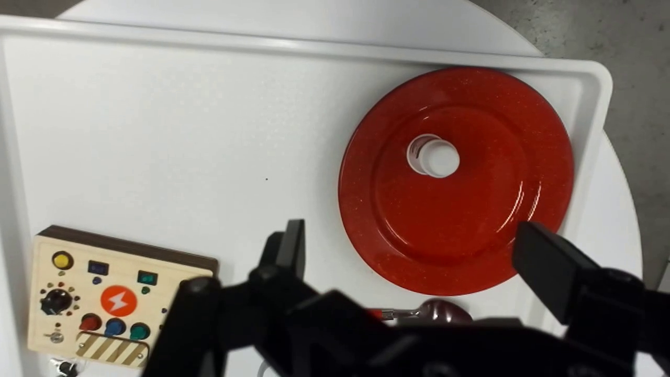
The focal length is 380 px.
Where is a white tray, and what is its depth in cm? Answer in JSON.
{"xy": [178, 130], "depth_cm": 41.2}
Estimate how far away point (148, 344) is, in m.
0.456
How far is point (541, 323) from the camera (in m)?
0.476
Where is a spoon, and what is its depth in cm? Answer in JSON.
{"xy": [438, 310], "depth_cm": 47.3}
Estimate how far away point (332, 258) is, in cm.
46.0
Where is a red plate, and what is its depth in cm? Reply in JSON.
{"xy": [431, 225], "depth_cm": 45.3}
